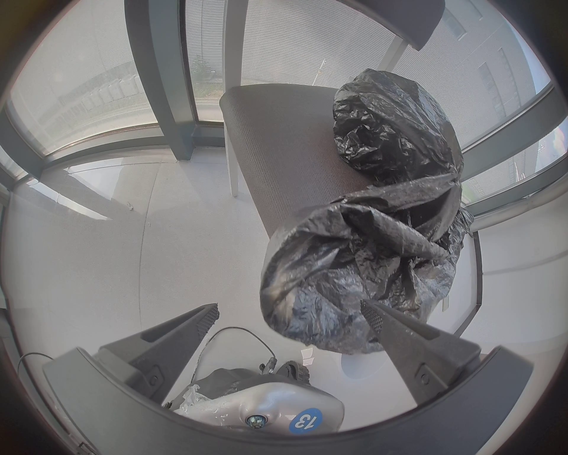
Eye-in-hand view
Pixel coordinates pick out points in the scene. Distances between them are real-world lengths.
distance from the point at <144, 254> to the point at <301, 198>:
61 cm
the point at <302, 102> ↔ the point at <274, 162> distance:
13 cm
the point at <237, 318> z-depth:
47 cm
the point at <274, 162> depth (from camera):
15 cm
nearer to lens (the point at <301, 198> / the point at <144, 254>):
the point at <301, 198>
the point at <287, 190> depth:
14 cm
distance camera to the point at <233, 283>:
50 cm
